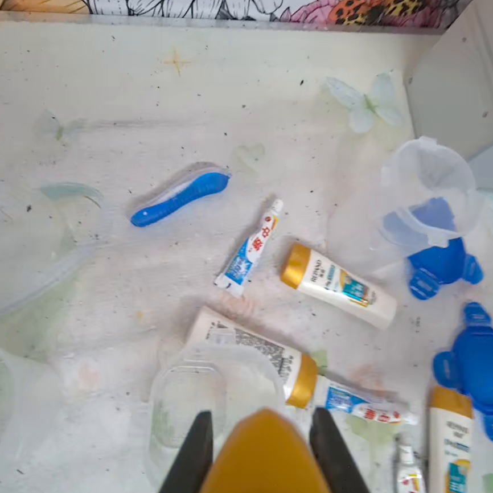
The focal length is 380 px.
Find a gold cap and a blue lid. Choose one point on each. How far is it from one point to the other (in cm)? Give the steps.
Gold cap: at (298, 259), depth: about 37.3 cm
Blue lid: at (488, 371), depth: about 40.7 cm
Gap in the image plane: about 23.5 cm
Depth gap = 40.7 - 37.3 = 3.4 cm
Total distance = sqrt(gap in the image plane^2 + depth gap^2) = sqrt(23.5^2 + 3.4^2) = 23.7 cm
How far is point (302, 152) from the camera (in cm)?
44.5
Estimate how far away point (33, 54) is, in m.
0.396
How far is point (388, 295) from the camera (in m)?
0.382
